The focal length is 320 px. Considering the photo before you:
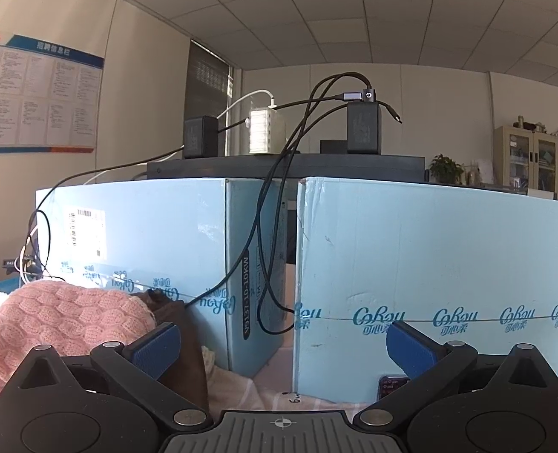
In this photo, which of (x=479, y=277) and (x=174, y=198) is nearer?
(x=479, y=277)

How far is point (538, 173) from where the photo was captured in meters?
2.827

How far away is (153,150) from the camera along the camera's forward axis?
2.866 meters

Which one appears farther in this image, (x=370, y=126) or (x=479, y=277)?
(x=370, y=126)

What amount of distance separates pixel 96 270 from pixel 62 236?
0.112 meters

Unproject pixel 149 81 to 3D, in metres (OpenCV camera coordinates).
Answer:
(-1.222, -1.390, 2.614)

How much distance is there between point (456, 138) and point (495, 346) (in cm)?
397.6

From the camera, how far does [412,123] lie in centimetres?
366.7

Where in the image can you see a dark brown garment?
(185, 331)

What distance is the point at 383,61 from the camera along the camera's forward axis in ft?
11.953

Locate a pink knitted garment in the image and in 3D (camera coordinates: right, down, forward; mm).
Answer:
[58, 320], at (-222, 90, 252)

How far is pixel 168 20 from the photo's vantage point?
8.524ft

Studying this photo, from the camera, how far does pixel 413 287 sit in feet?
0.988

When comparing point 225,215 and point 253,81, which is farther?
point 253,81

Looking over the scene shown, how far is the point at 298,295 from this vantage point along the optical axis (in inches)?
12.65

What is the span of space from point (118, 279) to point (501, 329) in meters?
0.521

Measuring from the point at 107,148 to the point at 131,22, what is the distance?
1200mm

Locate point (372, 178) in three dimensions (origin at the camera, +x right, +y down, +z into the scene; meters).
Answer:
(0.106, -0.055, 0.348)

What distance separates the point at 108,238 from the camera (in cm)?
42.6
